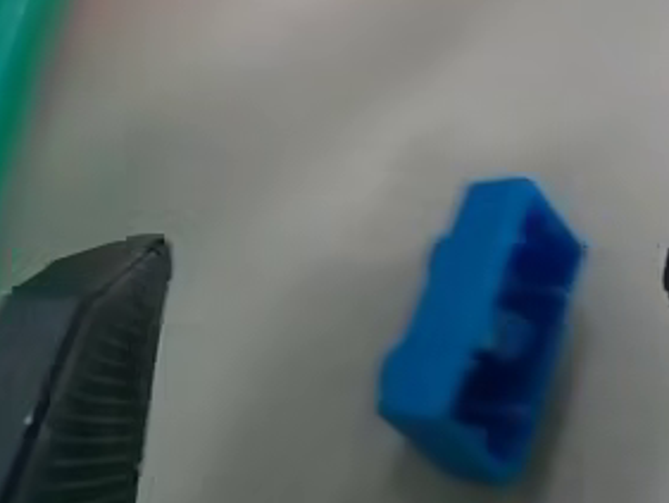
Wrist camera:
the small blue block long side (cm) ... 4
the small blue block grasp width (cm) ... 2
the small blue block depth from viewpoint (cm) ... 11
